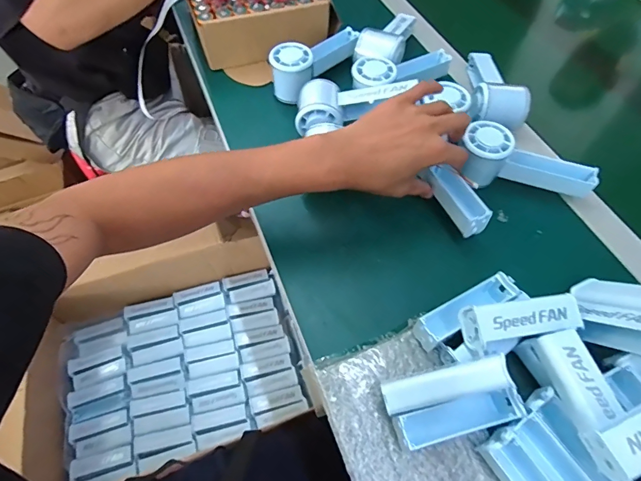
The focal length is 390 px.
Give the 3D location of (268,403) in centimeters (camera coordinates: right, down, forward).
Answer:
(-10.1, 31.4, 75.3)

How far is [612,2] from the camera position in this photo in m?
0.904

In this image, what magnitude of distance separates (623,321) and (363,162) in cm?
25.0

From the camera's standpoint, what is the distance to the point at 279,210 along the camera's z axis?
1.475 ft

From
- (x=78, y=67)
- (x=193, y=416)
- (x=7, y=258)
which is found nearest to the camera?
(x=7, y=258)

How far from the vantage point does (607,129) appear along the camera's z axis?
1.372 metres

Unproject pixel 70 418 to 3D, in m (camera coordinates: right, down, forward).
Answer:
(-0.469, 0.334, 0.734)

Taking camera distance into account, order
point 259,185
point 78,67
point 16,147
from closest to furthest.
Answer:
1. point 259,185
2. point 78,67
3. point 16,147

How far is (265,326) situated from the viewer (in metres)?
0.829

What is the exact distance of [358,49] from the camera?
0.544 metres

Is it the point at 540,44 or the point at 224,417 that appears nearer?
the point at 224,417

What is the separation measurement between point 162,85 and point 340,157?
660mm

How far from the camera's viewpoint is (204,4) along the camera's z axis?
54.1 cm

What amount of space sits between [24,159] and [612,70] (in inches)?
74.67

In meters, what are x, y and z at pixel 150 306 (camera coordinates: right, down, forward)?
(-0.374, 0.146, 0.859)

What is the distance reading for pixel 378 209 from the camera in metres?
0.466

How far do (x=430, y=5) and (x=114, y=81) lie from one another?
3.828ft

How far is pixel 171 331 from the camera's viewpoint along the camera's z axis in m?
0.830

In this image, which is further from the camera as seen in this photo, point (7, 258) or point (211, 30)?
point (211, 30)

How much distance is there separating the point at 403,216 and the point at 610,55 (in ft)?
4.378

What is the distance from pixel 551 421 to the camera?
0.339 m

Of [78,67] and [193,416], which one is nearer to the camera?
[78,67]

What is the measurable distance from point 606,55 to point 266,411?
1523 mm
